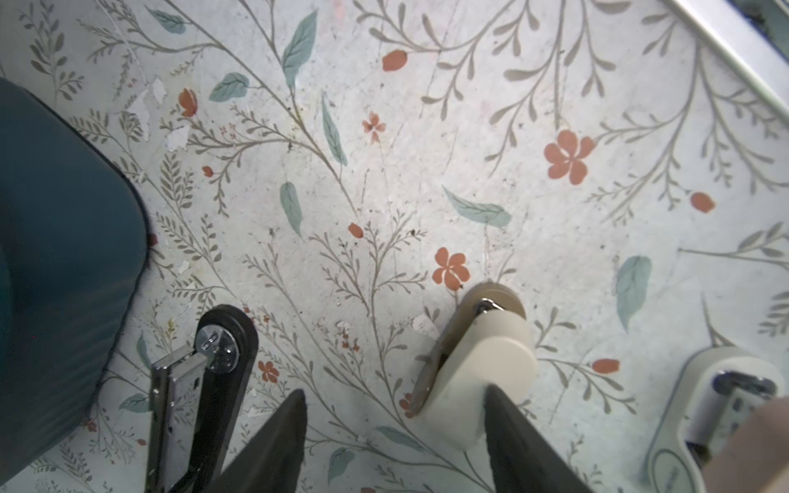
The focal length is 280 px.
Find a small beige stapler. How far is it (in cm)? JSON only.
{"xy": [478, 358], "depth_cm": 9.3}
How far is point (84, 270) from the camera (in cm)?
12.9
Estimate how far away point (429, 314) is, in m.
0.136
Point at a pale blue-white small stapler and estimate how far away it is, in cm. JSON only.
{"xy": [717, 409], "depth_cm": 10.5}
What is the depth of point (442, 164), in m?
0.121
